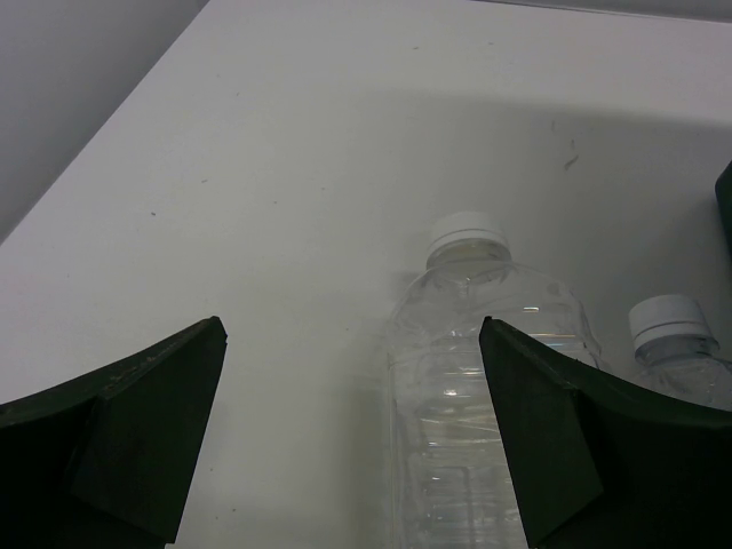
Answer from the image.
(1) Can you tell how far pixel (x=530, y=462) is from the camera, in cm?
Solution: The camera is 10.8 cm from pixel (x=530, y=462).
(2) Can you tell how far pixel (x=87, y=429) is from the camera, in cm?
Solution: The camera is 7.8 cm from pixel (x=87, y=429).
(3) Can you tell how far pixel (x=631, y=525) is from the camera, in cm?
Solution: The camera is 7.0 cm from pixel (x=631, y=525).
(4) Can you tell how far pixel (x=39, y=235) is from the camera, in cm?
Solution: The camera is 28.1 cm from pixel (x=39, y=235).
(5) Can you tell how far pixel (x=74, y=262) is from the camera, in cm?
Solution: The camera is 26.8 cm from pixel (x=74, y=262).
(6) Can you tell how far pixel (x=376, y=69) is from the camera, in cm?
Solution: The camera is 37.0 cm from pixel (x=376, y=69).
